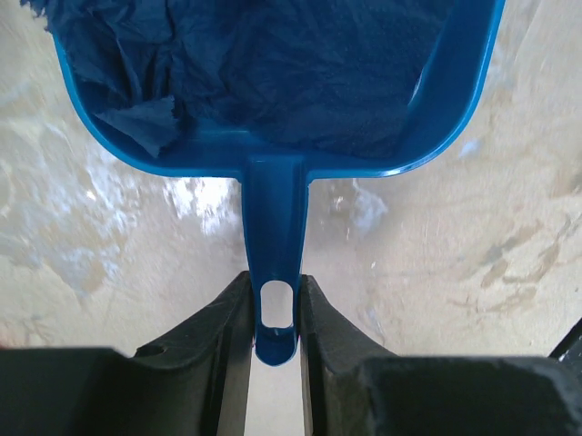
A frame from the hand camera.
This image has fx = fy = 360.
quick q: point (x=232, y=291) under 8 cm from the cam? Write 1 for yes and 0 for no.

0

Can you tell how far point (x=564, y=105) is from the camera?

Approximately 13.2 cm.

Compute the depth of point (x=240, y=354) in camera coordinates.

Approximately 10.2 cm.

Now find how far point (x=30, y=231) is from point (x=232, y=291).

Approximately 10.2 cm.

distance from point (x=240, y=354) to point (x=425, y=320)?

Approximately 12.7 cm.

Point (x=42, y=84) is it farther from camera than point (x=30, y=231)? Write 1 for yes and 0 for no.

0

Tell me the distance between point (x=564, y=105) and point (x=349, y=37).

Approximately 9.3 cm.

